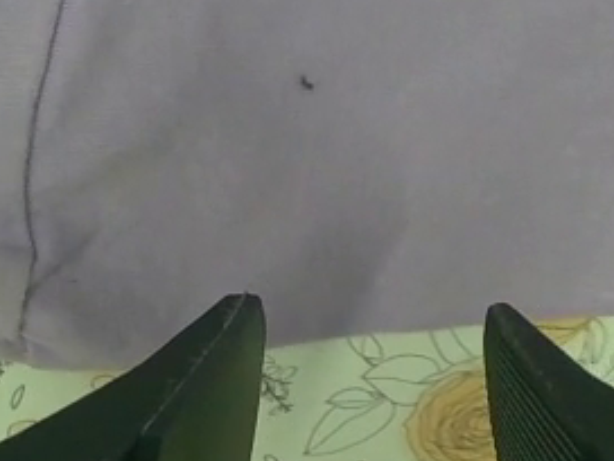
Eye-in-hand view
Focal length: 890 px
The scene depth at point <565, 75> is seven inches.
The camera is separated from point <337, 197> by seven inches.
From where the picture was taken, point <242, 64> is about seven inches away.
Along the camera's viewing axis, point <143, 190> is seven inches out.
The depth of point <145, 233> is seven inches.
The actual distance between point <242, 64> and point <533, 25> is close to two inches.
